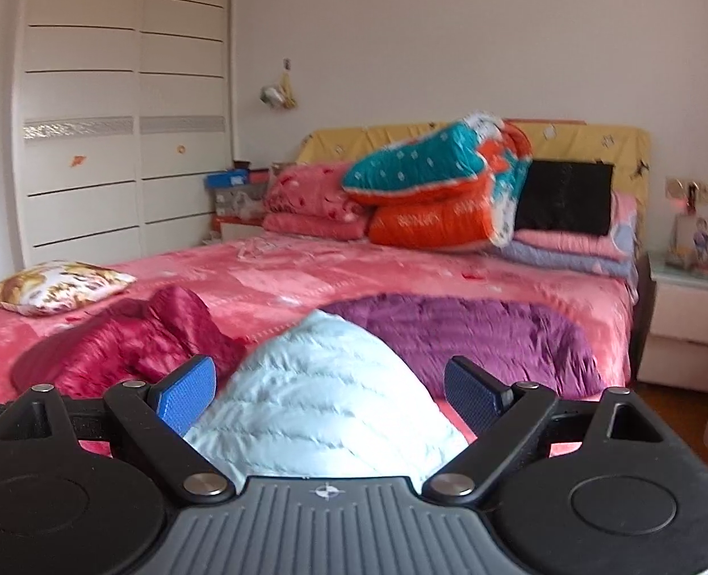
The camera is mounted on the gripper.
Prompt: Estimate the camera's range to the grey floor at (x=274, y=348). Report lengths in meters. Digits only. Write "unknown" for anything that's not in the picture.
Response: unknown

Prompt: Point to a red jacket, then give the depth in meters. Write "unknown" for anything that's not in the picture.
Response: (x=139, y=343), 0.57 m

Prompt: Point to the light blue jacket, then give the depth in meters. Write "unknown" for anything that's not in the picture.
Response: (x=320, y=404), 0.43 m

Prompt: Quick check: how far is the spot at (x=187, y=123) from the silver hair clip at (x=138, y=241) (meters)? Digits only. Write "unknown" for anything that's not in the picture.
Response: unknown

